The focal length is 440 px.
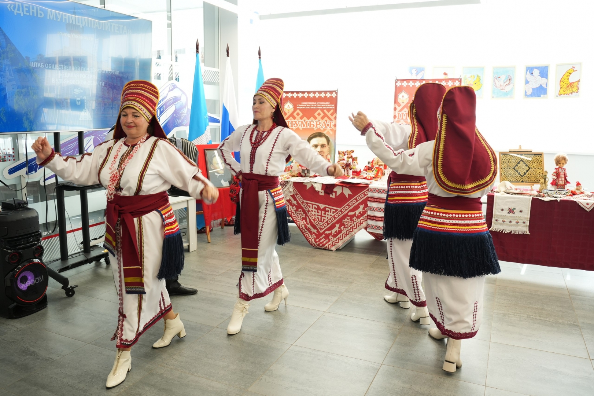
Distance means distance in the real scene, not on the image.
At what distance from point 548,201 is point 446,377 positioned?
2124 mm

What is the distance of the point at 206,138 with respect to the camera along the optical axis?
5.93 m

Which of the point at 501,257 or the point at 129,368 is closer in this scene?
the point at 129,368

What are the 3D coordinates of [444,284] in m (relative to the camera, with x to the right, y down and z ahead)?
(0.80, 0.47, 2.40)

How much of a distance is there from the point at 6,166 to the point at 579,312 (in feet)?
16.2

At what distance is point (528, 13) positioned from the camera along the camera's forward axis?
6.16 meters

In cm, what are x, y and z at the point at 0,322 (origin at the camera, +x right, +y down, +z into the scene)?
(-207, 87, 307)

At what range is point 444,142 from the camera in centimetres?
221

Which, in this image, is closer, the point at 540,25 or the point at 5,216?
the point at 5,216

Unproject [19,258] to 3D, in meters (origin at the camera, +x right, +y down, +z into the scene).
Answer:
(-1.97, 0.43, 3.14)

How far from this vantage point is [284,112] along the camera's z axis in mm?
5582

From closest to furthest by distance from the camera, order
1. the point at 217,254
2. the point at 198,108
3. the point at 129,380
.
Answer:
1. the point at 129,380
2. the point at 217,254
3. the point at 198,108

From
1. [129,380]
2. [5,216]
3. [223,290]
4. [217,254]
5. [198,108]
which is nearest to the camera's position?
[129,380]

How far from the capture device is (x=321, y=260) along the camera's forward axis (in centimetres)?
455

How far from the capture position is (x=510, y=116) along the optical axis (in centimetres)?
650

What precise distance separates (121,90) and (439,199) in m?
3.20

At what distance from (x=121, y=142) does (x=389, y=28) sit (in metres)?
5.71

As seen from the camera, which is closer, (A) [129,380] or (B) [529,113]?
(A) [129,380]

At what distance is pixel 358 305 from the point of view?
3.40 meters

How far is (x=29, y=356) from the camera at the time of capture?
8.60 ft

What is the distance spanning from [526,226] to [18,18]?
173 inches

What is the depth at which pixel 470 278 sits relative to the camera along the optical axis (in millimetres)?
2338

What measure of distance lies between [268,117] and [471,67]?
4.70m
